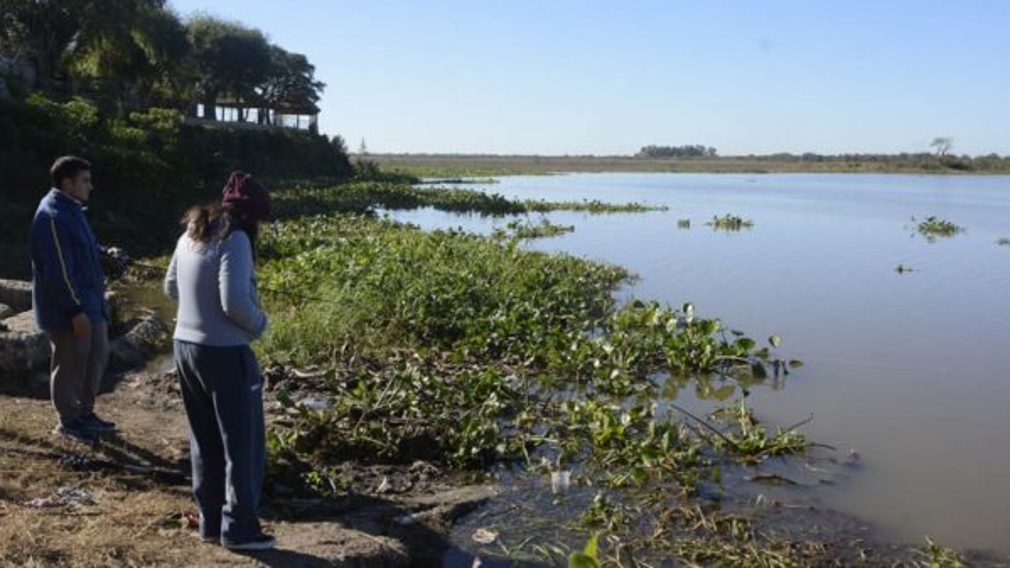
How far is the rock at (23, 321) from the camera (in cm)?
770.7
